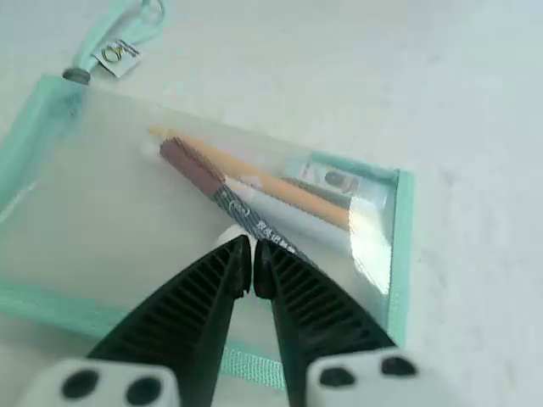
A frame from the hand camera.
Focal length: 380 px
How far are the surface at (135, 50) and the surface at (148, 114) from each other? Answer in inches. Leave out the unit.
2.7

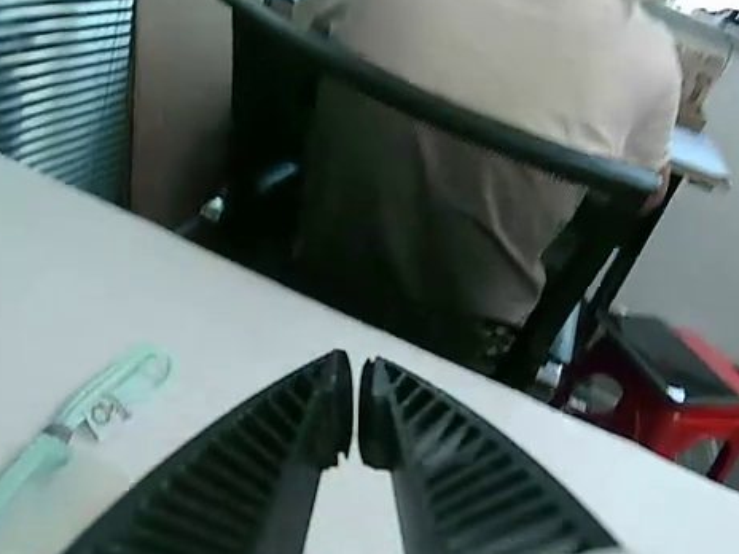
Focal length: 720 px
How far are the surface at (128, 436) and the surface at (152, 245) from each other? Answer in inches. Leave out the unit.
8.2

